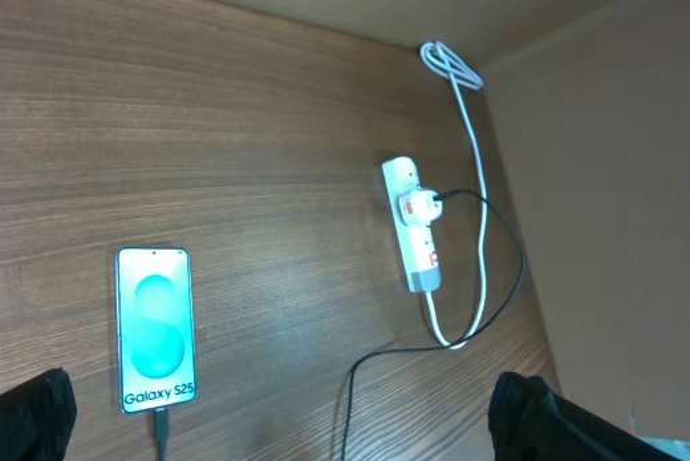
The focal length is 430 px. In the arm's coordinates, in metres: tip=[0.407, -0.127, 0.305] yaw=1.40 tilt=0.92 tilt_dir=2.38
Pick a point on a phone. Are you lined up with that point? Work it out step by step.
Phone: at (157, 351)
Spot straight below the gripper: (52, 365)
Error right in the image ≈ 0.083 m
Error up in the image ≈ 0.013 m
Image right, in the arm's axes = (cos(yaw), sin(yaw)) = (cos(1.40), sin(1.40)) = (0.170, 0.985)
Image up, in the arm's axes = (-sin(yaw), cos(yaw)) = (-0.985, 0.170)
Move = error right · image right + error up · image up = 0.083 · (0.170, 0.985) + 0.013 · (-0.985, 0.170) = (0.001, 0.084) m
Goal = tip + move = (0.407, -0.127) + (0.001, 0.084) = (0.408, -0.043) m
Distance to move = √(0.001² + 0.084²) = 0.084 m
Lined up (within 0.02 m)? 0.084 ≥ 0.02, so no
